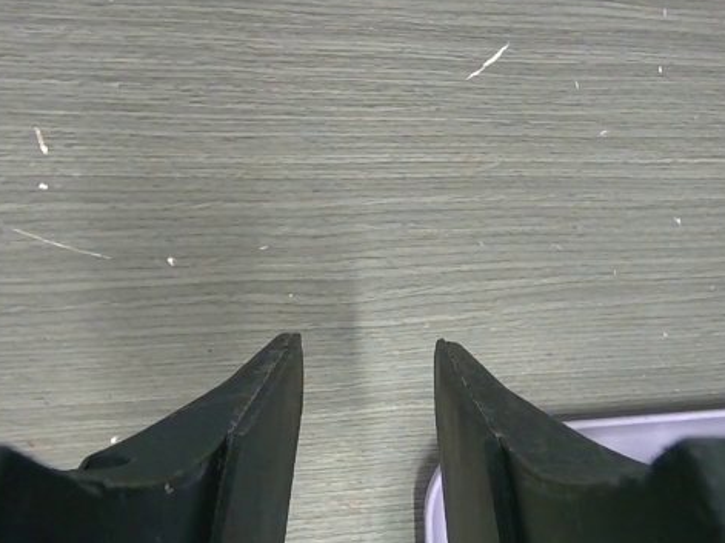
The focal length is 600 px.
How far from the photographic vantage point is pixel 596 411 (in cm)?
26.4

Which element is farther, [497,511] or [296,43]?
[296,43]

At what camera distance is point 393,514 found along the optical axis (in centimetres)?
24.9

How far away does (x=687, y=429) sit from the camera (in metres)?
0.267

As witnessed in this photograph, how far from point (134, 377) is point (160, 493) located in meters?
0.200

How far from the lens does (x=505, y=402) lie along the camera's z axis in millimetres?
99

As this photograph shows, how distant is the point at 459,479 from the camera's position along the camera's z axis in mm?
100

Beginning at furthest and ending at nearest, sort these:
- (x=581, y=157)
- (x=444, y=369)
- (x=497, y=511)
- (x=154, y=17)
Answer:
1. (x=581, y=157)
2. (x=154, y=17)
3. (x=444, y=369)
4. (x=497, y=511)

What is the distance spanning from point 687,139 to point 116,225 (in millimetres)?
254

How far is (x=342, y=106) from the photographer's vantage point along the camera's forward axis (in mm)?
253

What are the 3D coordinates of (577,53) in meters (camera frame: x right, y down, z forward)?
(0.097, -0.098, 0.269)

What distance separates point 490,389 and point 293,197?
160mm

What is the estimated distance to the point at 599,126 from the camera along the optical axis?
270 mm

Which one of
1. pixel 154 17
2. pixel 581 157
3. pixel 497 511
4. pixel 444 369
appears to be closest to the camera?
pixel 497 511

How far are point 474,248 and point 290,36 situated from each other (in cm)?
11.8

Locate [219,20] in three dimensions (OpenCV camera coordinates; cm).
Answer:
(-5.8, -10.2, 24.7)

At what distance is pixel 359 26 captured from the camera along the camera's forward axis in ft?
0.838

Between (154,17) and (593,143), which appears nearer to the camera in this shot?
(154,17)

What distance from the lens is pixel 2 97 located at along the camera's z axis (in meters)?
0.234

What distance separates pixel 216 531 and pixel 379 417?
186 mm

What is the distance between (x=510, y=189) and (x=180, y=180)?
0.453 ft

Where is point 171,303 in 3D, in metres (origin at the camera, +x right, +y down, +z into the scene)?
(-0.075, 0.013, 0.240)

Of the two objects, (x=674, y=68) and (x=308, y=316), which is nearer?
(x=308, y=316)
